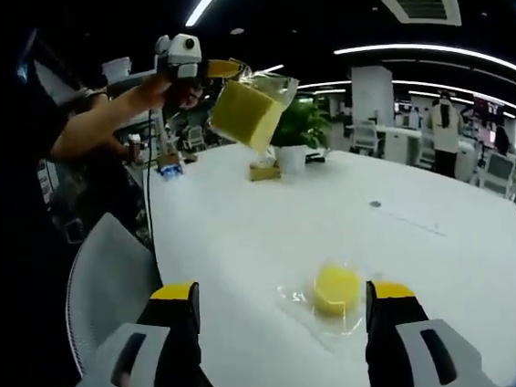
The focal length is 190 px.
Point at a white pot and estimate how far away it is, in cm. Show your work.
Location: (291, 157)
Endpoints: (277, 160), (304, 160)
Span in pixels = 304 - 277 = 27 px
Physical span: about 12.3 cm
Depth = focal length * physical span / span in pixels = 190 * 12.3 / 27 = 86.6 cm
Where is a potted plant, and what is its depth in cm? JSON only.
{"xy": [303, 127], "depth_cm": 76.3}
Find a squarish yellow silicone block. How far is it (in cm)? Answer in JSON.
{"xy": [246, 113], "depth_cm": 22.5}
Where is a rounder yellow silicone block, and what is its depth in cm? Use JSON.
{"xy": [337, 285], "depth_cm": 26.4}
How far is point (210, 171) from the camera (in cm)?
105.2
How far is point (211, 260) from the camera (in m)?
0.39
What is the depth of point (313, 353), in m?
0.20
